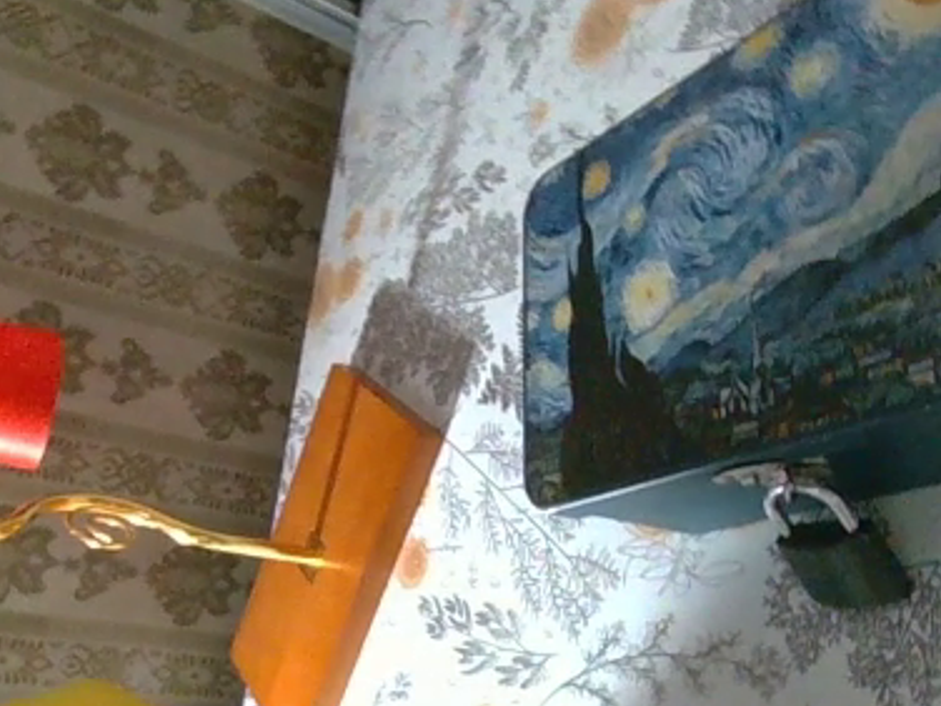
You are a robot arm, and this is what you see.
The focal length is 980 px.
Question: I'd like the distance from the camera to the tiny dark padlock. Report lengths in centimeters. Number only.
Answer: 29.1

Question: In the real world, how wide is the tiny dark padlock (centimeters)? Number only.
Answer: 2.7

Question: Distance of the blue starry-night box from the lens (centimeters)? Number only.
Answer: 24.7

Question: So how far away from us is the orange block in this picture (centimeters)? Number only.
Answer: 55.4

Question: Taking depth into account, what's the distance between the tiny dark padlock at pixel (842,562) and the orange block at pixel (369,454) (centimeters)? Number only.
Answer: 31.3

